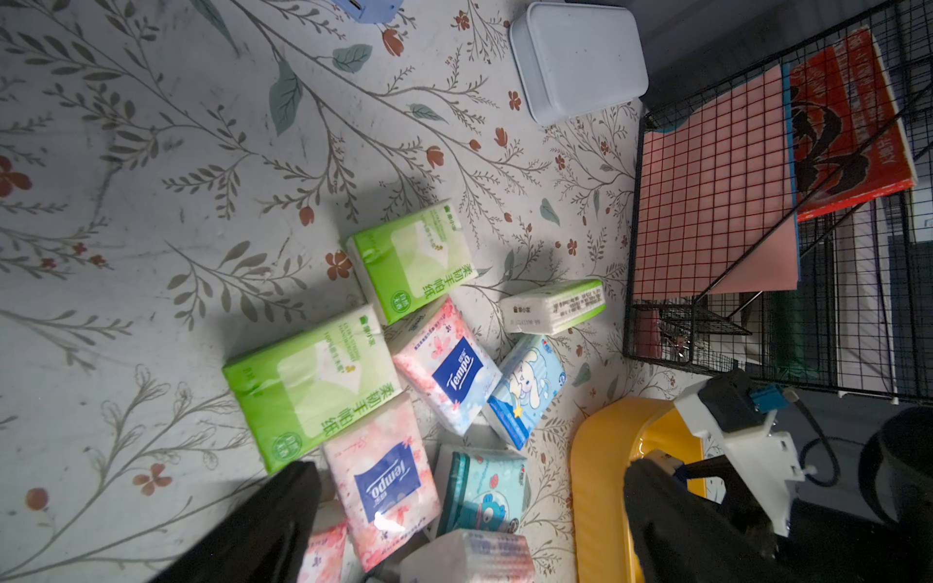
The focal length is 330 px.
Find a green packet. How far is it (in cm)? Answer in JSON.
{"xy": [313, 382], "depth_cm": 16.1}
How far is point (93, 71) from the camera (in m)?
0.140
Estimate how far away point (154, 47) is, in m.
0.152
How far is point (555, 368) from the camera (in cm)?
27.0
